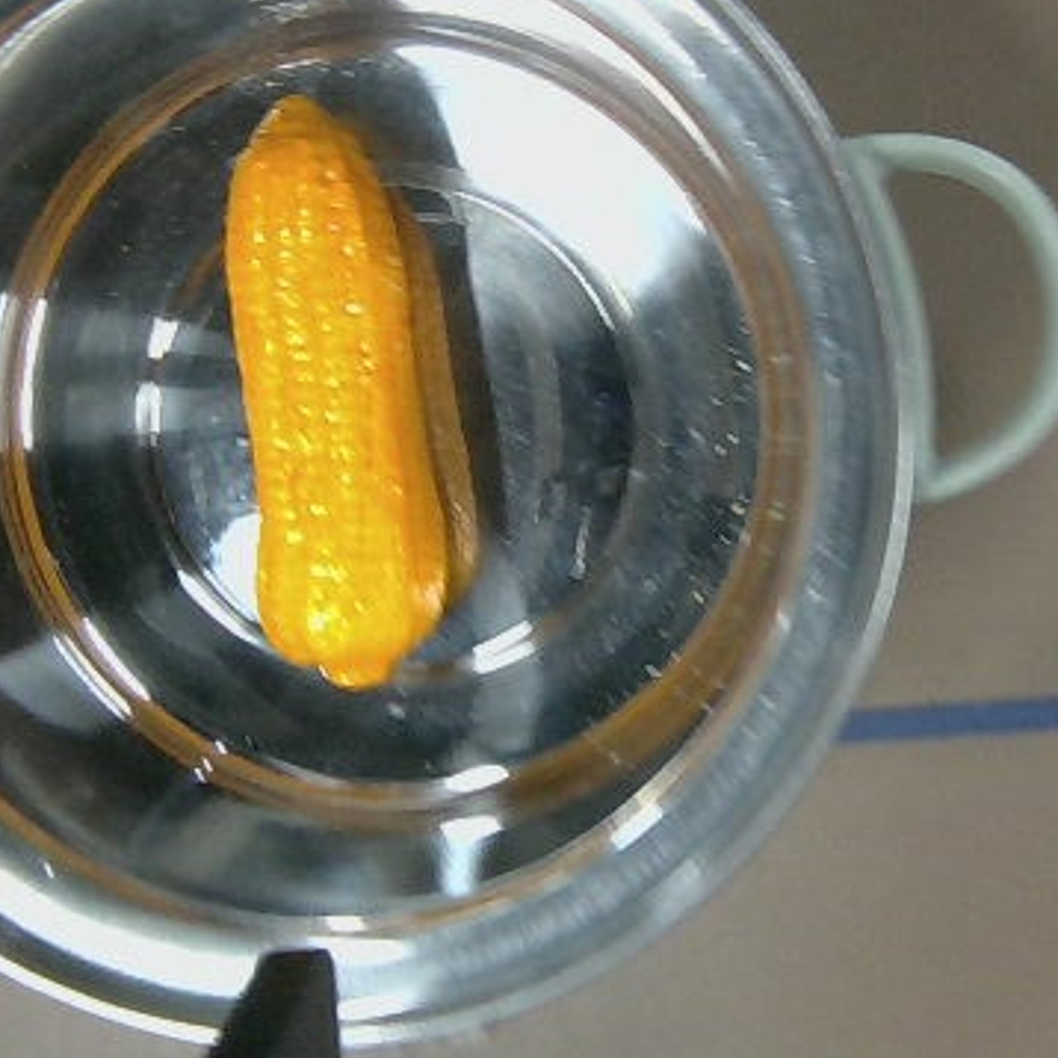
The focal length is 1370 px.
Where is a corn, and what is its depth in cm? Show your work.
Pixel: (364, 489)
Opposite edges: (323, 113), (378, 680)
Span in pixels = √((378 − 323)² + (680 − 113)²) = 570 px
Actual span ≈ 13.3 cm
Distance = focal length × actual span / span in pixels = 1370 × 13.3 / 570 = 32.0 cm
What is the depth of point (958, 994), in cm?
39.8
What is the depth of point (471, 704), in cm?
35.7
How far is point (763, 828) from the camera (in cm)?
26.6
